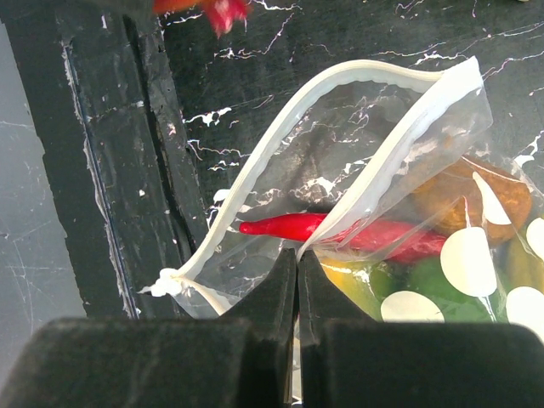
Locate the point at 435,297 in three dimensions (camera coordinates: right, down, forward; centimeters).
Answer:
(7.3, 4.2, 15.7)

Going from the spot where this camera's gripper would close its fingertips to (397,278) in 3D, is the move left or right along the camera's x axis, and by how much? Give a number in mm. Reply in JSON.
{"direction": "right", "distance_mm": 53}

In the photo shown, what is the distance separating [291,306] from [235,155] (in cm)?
22.6

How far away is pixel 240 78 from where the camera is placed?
29.5 centimetres

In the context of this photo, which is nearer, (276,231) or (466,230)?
(466,230)

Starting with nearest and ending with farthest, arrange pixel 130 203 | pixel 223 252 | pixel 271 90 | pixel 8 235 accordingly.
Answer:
pixel 271 90 → pixel 223 252 → pixel 130 203 → pixel 8 235

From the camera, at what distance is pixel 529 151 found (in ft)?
0.773

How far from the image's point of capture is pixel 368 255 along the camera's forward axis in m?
0.170

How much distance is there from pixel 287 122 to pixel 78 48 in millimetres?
207

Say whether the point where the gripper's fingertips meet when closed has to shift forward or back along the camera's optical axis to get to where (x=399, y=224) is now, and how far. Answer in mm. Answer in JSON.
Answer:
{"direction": "forward", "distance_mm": 21}

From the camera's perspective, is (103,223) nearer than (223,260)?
No

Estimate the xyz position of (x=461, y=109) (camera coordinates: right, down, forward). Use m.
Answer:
(0.079, -0.039, 0.147)

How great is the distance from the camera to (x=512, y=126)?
23.7 cm

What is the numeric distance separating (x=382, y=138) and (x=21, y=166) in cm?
34.2

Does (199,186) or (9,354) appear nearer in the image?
(199,186)

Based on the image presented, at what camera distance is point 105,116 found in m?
0.341

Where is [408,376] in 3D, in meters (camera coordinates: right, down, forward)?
(0.012, 0.015, 0.030)

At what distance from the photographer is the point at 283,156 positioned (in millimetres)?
292

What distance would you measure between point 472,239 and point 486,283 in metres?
0.020

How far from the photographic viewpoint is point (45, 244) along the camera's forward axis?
14.97 inches

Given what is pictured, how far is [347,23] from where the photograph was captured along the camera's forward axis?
0.264 meters

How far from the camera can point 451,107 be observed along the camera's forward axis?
14.8 cm

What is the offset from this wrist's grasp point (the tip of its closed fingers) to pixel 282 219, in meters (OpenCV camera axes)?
(0.003, -0.008, 0.111)

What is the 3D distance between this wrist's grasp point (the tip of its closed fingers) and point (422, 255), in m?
0.066

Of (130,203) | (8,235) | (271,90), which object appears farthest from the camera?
(8,235)

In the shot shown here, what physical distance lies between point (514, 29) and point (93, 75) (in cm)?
33.6
